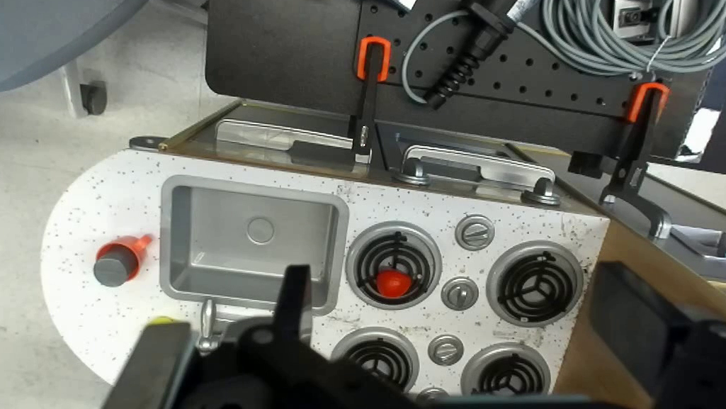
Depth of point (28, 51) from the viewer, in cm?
74 cm, roughly.
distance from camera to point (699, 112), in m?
0.52 m, roughly.
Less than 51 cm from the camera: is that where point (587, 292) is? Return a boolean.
false
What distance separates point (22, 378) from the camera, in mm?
1440 mm from the camera.
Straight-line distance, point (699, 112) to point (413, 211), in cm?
It's about 33 cm.
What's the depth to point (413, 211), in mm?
Roughly 686 mm.
